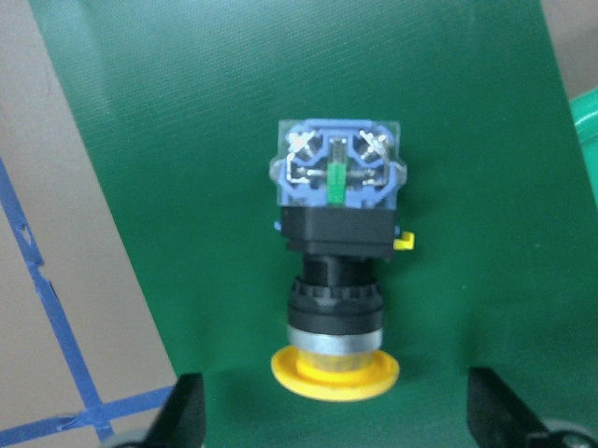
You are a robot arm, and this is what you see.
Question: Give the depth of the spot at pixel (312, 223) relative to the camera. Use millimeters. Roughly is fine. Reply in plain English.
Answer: The spot at pixel (312, 223) has a depth from the camera of 126 millimeters.

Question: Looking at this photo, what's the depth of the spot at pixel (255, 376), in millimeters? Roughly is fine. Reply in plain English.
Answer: By my estimate, the spot at pixel (255, 376) is 157 millimeters from the camera.

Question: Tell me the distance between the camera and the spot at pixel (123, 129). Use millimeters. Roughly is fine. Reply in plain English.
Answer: Relative to the camera, the spot at pixel (123, 129) sits at a depth of 149 millimeters.

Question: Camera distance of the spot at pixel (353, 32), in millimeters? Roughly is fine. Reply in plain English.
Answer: The spot at pixel (353, 32) appears at a camera distance of 138 millimeters.

